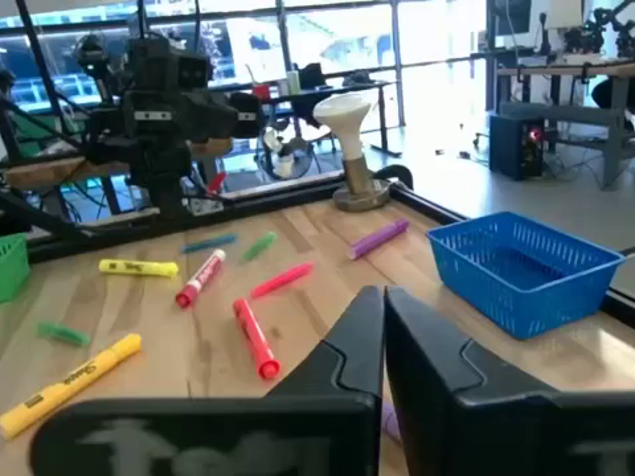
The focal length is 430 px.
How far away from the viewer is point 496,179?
3.331m

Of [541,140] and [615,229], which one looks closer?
[615,229]

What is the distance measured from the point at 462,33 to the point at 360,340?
16.588 feet

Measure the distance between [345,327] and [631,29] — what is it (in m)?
3.778

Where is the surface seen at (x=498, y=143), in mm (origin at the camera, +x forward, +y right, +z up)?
(3351, 1453, 759)

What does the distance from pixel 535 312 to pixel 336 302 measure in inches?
7.73

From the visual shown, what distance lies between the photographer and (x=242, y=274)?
0.550 m

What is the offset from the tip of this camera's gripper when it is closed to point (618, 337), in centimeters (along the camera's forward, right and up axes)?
(22.9, 23.1, -6.5)

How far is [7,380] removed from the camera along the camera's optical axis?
1.357ft

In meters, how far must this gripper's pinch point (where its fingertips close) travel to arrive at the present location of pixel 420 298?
0.346

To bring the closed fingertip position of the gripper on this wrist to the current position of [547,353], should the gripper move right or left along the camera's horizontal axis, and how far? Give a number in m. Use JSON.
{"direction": "right", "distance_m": 0.168}

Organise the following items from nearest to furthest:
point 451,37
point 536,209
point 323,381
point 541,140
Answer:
1. point 323,381
2. point 536,209
3. point 541,140
4. point 451,37

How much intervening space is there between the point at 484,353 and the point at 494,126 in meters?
3.702

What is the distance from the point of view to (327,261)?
1.811 feet

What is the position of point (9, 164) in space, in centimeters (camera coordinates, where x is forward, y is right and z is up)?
(159.2, -108.6, 26.0)

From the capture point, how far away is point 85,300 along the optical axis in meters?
0.545

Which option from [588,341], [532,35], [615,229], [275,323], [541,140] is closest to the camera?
[588,341]

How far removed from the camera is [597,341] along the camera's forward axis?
338mm

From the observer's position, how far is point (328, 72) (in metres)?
4.306

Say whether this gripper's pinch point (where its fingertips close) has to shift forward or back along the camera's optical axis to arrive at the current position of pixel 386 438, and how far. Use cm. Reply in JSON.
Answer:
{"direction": "forward", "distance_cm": 17.9}

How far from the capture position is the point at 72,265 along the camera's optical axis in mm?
660

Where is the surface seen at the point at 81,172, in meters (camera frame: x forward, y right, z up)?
(1.593, -0.840, 0.234)

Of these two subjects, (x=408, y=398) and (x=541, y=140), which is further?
(x=541, y=140)

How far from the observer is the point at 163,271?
0.570m

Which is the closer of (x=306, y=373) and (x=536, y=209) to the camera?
(x=306, y=373)

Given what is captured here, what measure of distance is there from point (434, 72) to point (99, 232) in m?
4.451

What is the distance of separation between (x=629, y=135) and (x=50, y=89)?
12.005 ft
